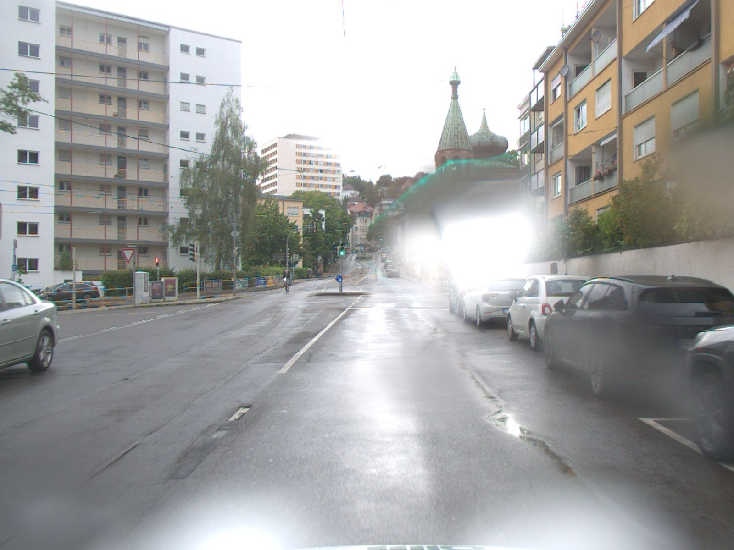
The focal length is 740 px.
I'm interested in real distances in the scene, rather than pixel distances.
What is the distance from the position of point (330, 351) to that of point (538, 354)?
427cm

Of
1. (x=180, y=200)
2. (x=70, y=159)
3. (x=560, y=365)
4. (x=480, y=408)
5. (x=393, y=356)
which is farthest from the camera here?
(x=180, y=200)

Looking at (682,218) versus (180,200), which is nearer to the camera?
(682,218)

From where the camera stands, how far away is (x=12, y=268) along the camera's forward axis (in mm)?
59603

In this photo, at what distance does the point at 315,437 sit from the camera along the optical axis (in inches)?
299

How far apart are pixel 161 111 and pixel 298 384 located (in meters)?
68.9

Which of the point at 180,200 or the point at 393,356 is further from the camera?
the point at 180,200

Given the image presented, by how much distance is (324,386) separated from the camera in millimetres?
11019

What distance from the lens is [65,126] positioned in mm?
69482

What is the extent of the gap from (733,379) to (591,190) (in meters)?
32.6

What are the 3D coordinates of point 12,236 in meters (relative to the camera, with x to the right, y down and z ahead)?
(-28.13, -2.95, 59.60)

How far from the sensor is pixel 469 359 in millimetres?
14393

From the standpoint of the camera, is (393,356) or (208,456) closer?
(208,456)

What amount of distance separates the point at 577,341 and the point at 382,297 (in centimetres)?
3429

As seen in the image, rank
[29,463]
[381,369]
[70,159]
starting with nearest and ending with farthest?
1. [29,463]
2. [381,369]
3. [70,159]

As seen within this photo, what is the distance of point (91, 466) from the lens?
258 inches

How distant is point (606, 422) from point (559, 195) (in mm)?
37190

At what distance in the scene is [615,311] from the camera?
29.6 feet

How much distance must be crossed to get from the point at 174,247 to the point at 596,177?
1794 inches

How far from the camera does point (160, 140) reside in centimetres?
7479

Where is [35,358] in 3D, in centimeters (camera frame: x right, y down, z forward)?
(-498, 120, 1126)

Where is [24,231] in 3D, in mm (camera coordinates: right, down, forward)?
(-28632, -3499, 62690)

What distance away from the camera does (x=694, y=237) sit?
1747 cm
